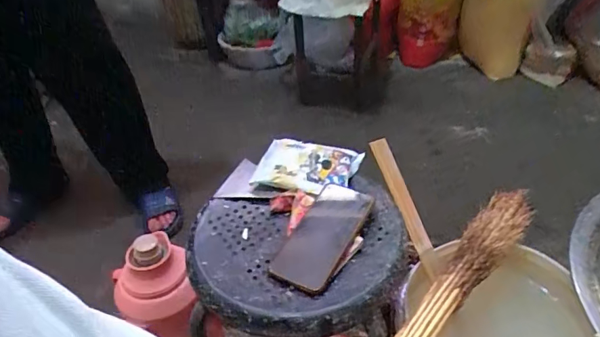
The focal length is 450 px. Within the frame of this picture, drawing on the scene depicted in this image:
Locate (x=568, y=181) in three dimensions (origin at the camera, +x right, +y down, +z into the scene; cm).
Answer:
(102.7, 5.1, 170.9)

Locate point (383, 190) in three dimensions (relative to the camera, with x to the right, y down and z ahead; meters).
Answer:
(0.118, 0.031, 0.633)

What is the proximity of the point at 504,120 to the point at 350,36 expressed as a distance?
0.691 meters

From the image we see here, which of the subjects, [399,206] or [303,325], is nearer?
[303,325]

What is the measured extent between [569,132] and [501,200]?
1241 mm

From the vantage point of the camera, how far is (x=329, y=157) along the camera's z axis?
680 millimetres

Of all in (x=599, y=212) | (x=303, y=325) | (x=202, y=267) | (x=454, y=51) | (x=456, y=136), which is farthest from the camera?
(x=454, y=51)

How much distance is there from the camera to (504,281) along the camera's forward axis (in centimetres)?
62.8

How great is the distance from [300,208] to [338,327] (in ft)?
0.579

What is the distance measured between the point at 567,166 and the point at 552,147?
0.087 m

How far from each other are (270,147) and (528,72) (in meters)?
1.384

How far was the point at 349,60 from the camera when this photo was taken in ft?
5.902

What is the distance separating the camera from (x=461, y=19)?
5.546ft

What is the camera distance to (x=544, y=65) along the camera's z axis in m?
1.659

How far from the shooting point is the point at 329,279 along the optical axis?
21.37 inches

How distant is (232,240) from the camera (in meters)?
0.623

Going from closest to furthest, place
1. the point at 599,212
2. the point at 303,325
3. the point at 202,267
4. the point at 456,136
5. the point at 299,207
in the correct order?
1. the point at 303,325
2. the point at 202,267
3. the point at 299,207
4. the point at 599,212
5. the point at 456,136

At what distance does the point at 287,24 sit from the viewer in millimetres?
1612

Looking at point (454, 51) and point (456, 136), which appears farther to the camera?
point (454, 51)

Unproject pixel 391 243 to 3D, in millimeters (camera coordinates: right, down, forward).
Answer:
(115, 96, 570)

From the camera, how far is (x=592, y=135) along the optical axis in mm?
1635

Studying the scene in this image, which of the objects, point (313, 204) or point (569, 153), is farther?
point (569, 153)

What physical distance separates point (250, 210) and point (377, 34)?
126.6 cm
